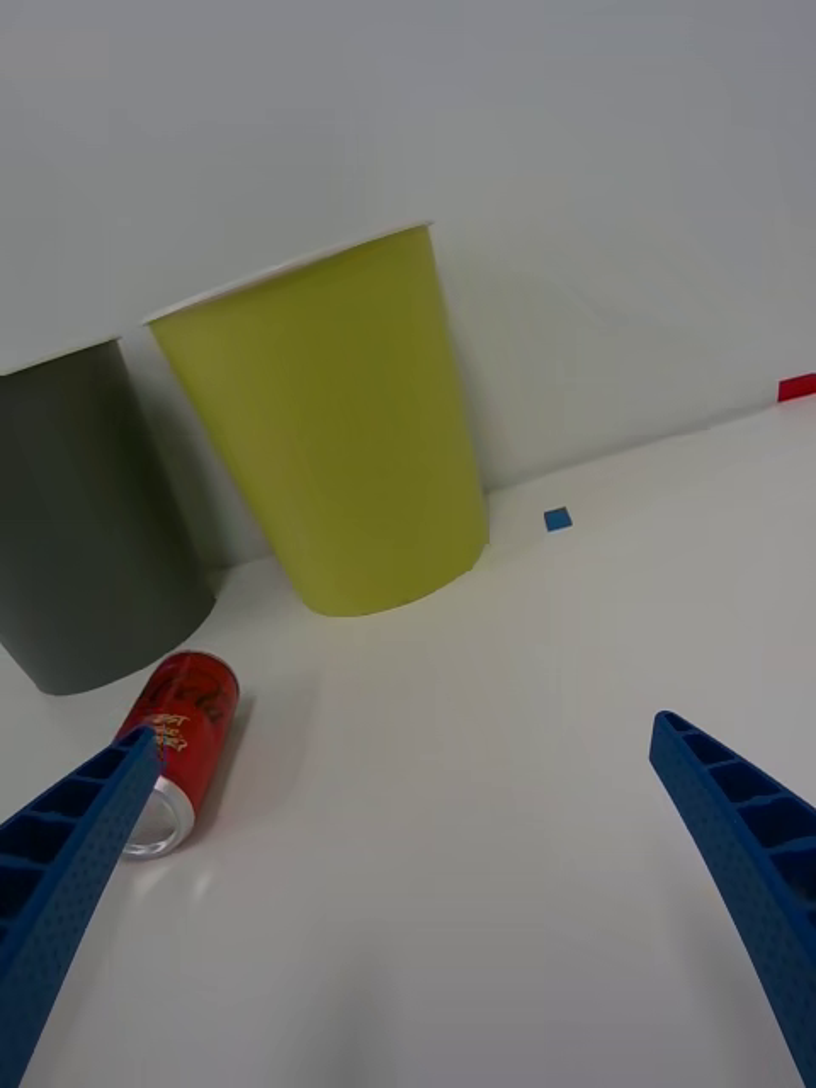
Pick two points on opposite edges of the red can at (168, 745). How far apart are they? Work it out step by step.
Real size ≈ 11.2 cm
Opposite edges: (124, 857), (206, 654)
Size in pixels = √((206 − 124)² + (857 − 654)²) = 219 px
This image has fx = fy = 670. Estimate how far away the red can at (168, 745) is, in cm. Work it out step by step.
Depth = focal length × real size ÷ size in pixels = 670 × 11.2 ÷ 219 = 34.3 cm
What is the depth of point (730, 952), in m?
0.201
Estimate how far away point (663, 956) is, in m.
0.206
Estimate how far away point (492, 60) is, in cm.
46.8
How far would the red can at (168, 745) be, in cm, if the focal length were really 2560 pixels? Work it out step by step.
Depth = focal length × real size ÷ size in pixels = 2560 × 11.2 ÷ 219 = 130.9 cm
